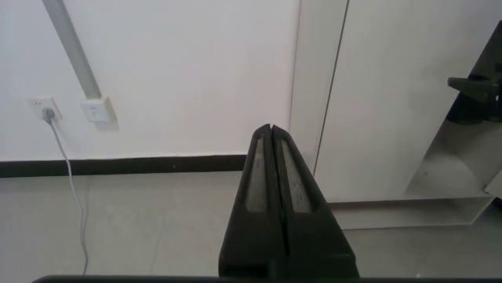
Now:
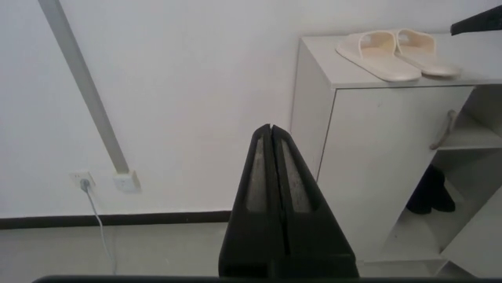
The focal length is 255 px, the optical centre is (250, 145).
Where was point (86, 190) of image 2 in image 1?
[50, 122]
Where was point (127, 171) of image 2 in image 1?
[99, 96]
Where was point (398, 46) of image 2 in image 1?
out of view
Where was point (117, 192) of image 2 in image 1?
[89, 129]
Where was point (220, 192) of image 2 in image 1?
[212, 128]
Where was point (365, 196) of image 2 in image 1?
[397, 77]
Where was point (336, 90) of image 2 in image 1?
out of view
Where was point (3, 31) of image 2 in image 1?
out of view
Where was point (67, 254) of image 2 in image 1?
[30, 206]
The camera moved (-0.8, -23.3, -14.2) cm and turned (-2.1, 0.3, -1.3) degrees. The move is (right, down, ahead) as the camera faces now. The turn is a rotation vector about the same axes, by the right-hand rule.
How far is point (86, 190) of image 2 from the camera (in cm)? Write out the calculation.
Same point in image 1: (50, 122)
Lens distortion: small
Corrected for the turn = (50, 122) rotated by (2.1, -0.3, 1.3) degrees = (48, 108)
Parallax in y = 108 - 190 = -82 px
Pixels from centre = 108 - 145 = -37 px
Depth = (focal length * move down - pixels from centre * move ahead) / parallax = (255 * (-23.3) - (-37) * (-14.2)) / (-82) = (-5941.5 - 525.4) / (-82) = -6466.9 / (-82) = 78.9 cm
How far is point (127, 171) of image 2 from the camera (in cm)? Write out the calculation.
Same point in image 1: (99, 96)
Lens distortion: small
Corrected for the turn = (99, 96) rotated by (2.1, -0.3, 1.3) degrees = (97, 83)
Parallax in y = 83 - 171 = -88 px
Pixels from centre = 83 - 145 = -62 px
Depth = (focal length * move down - pixels from centre * move ahead) / parallax = (255 * (-23.3) - (-62) * (-14.2)) / (-88) = (-5941.5 - 880.4) / (-88) = -6821.9 / (-88) = 77.5 cm
